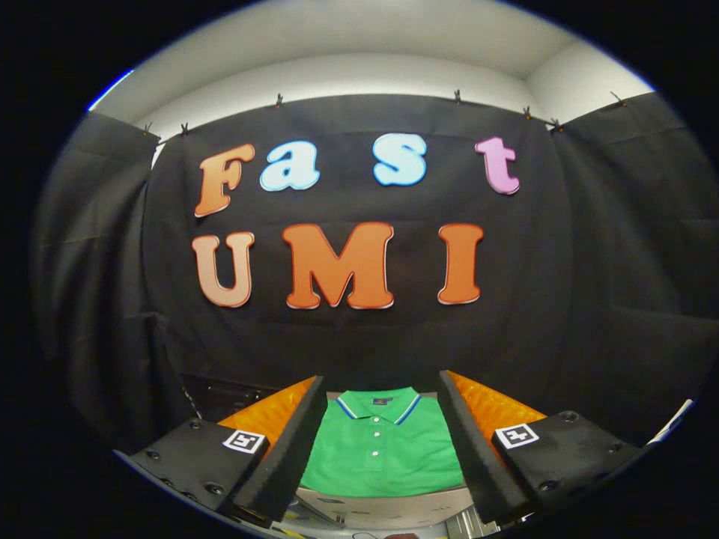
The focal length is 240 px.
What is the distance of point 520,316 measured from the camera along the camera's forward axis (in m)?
0.838

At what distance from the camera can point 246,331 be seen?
2.877 feet

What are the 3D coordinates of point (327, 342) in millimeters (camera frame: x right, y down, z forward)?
(-124, 313, 865)

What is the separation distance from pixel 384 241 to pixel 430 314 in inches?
13.81

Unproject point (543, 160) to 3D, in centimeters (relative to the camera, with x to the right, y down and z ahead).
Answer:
(86.3, -61.8, 78.1)

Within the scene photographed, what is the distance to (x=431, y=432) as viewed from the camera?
1.108 ft

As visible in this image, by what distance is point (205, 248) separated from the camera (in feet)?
2.814

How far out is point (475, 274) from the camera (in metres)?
0.838

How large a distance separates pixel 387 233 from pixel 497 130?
804 millimetres

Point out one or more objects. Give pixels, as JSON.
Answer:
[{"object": "white ceiling", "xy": [360, 45]}, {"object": "green polo shirt", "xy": [383, 457]}]

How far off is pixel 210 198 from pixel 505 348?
1474 millimetres

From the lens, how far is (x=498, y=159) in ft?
2.635

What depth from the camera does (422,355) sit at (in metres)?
0.863

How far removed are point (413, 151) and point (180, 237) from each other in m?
1.081

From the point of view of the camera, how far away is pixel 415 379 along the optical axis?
34.26 inches
